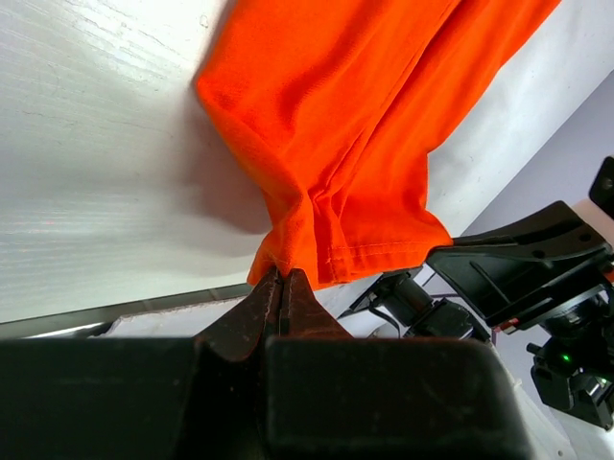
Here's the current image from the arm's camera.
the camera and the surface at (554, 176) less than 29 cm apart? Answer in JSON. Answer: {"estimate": false}
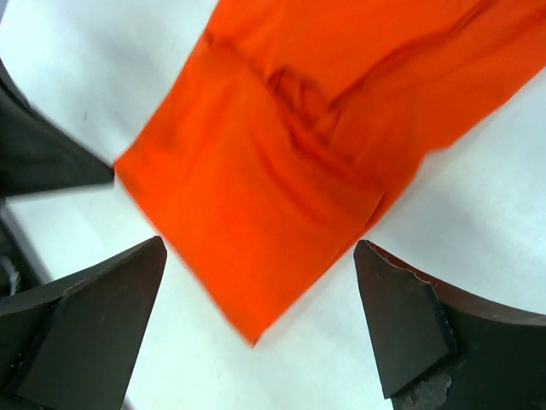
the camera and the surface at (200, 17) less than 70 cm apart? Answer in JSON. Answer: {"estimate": true}
